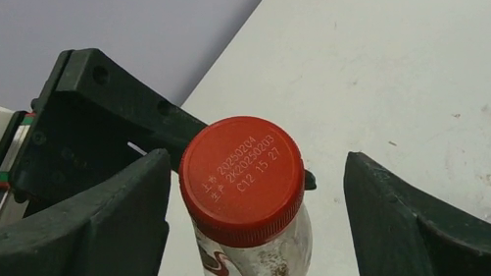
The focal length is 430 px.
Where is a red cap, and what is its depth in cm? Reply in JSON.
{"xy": [240, 173], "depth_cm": 13.0}
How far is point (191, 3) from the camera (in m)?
0.765
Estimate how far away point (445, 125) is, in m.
0.573
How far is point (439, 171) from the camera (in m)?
0.543
